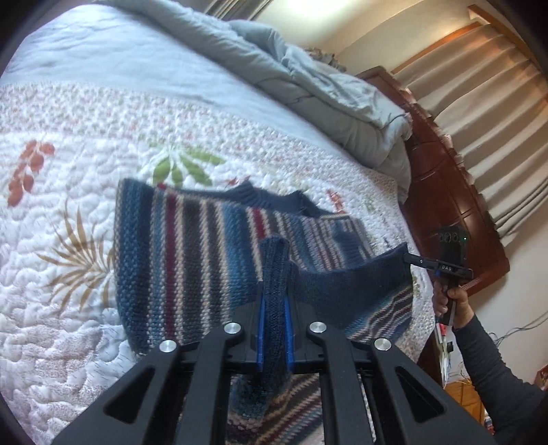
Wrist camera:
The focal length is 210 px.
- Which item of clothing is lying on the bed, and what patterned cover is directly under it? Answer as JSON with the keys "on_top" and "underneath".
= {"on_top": "striped garment", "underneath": "leaf-patterned quilt"}
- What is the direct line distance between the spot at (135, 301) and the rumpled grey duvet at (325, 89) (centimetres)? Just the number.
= 88.1
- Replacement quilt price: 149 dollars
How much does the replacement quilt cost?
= The replacement quilt costs 149 dollars.
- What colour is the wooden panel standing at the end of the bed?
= Dark reddish brown
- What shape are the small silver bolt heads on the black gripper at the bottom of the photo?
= Round
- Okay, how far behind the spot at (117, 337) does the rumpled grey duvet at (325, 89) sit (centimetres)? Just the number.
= 54.6
